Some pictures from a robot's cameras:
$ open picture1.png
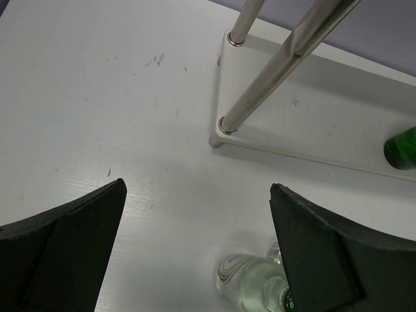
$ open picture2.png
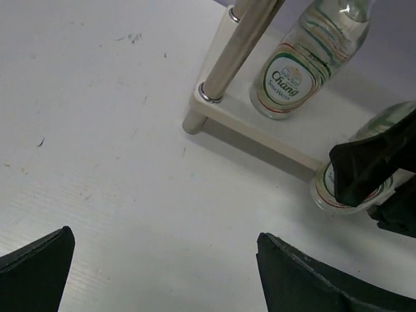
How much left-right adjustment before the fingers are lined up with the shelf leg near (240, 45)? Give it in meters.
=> right: 0.058
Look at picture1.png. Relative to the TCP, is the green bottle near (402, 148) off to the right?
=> Yes
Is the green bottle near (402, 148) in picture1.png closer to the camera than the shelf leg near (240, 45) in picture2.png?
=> No
